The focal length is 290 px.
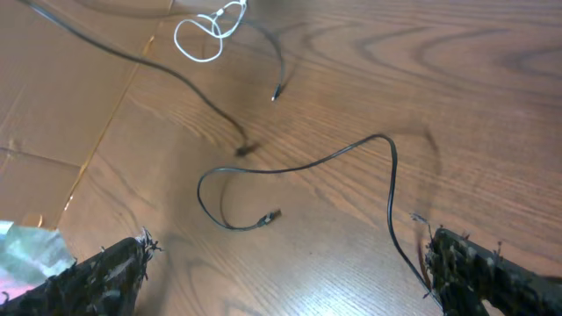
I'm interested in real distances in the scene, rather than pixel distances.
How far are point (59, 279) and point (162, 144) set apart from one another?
65.8 centimetres

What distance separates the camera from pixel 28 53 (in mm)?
706

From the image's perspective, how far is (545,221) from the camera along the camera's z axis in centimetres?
27.3

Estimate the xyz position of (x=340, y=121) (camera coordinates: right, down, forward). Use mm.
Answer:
(94, -53, 432)

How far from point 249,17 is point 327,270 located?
55.4 centimetres

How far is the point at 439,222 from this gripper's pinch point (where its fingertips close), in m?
0.294

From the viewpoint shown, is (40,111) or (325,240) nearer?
(325,240)

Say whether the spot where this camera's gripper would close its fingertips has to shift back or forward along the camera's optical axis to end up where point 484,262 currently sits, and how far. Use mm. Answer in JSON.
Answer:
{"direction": "back", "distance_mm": 26}

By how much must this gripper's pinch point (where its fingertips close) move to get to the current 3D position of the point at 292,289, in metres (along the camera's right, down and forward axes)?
(0.020, 0.149, 0.299)

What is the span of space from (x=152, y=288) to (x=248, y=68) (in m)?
0.477

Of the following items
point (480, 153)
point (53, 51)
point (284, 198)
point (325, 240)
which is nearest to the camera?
point (480, 153)

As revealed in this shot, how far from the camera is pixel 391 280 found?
331 millimetres

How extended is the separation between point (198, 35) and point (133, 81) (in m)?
0.290

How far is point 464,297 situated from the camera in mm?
81

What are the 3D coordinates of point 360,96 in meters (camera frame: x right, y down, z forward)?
(0.123, -0.091, 0.426)

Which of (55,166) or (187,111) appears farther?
(55,166)

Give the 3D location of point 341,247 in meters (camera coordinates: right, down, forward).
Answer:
(0.083, 0.120, 0.374)

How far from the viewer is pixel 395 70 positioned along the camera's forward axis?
1.335ft

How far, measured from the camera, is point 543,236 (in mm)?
271

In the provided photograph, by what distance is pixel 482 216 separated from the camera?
30.1 cm

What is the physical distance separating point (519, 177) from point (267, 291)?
1.118ft

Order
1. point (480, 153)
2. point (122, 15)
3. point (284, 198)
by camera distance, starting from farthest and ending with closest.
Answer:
point (122, 15), point (284, 198), point (480, 153)

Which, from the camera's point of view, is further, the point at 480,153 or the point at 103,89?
the point at 103,89

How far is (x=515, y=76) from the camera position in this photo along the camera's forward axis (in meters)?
0.323

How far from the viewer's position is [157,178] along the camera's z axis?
650 mm

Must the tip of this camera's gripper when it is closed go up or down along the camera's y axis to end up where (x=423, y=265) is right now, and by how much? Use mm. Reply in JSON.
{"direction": "down", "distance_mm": 87}

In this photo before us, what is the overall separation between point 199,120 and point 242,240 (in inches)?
11.63
